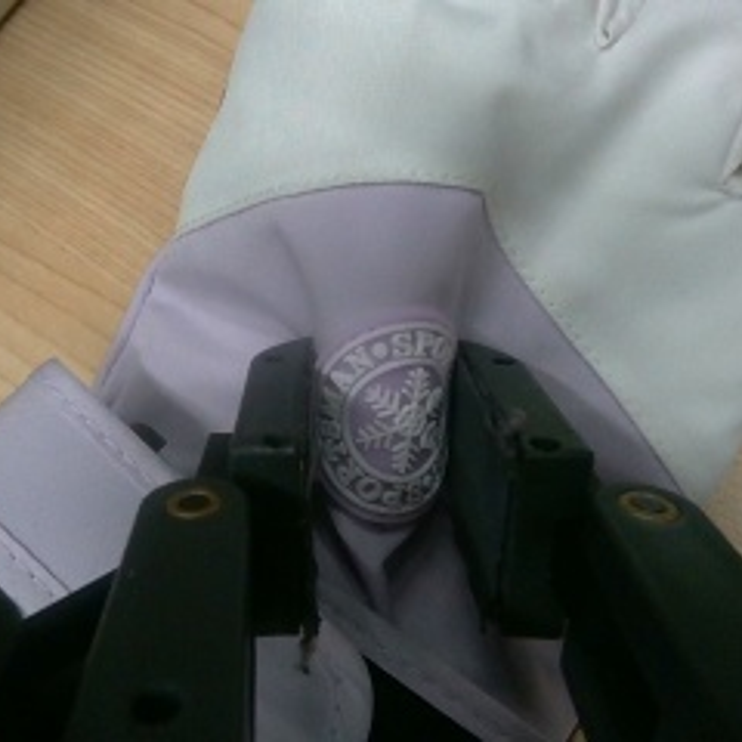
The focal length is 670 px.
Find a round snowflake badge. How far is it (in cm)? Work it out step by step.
Position in the image: (388, 425)
Opposite edges: (373, 524), (389, 326)
Size in the image = sqrt((389 - 373)^2 + (524 - 326)^2) = 199 px
Real size: about 2.8 cm
Depth = focal length * real size / size in the image = 670 * 2.8 / 199 = 9.4 cm
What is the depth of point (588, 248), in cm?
10.6
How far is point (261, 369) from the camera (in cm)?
9.4
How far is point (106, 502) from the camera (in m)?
0.088
